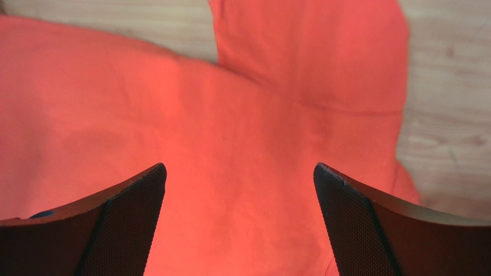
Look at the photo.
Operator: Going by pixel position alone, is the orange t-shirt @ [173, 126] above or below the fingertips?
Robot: above
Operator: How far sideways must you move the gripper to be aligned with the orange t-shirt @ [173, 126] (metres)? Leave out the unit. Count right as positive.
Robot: -0.079
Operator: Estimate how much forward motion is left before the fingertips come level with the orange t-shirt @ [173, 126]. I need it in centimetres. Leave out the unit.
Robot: 10.8
